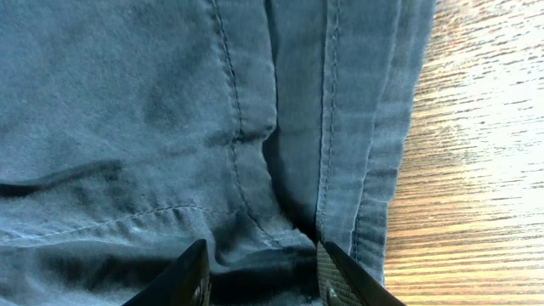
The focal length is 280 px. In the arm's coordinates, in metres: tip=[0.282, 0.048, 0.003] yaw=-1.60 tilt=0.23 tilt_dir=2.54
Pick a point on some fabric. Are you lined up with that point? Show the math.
Fabric: pixel (205, 115)
Going straight down, the gripper lands at: (270, 242)
Gap right in the image ≈ -0.019 m
Gap up in the image ≈ 0.046 m
Image right, in the arm's axes = (cos(yaw), sin(yaw)) = (cos(-1.60), sin(-1.60)) = (-0.029, -1.000)
Image up, in the arm's axes = (-sin(yaw), cos(yaw)) = (1.000, -0.029)
Move = gap right × image right + gap up × image up = -0.019 × (-0.029, -1.000) + 0.046 × (1.000, -0.029) = (0.047, 0.018) m
Goal = tip + move = (0.282, 0.048) + (0.047, 0.018) = (0.329, 0.066) m
Length of the move = √(0.047² + 0.018²) = 0.050 m
Lined up (within 0.02 m)? 0.050 ≥ 0.02, so no
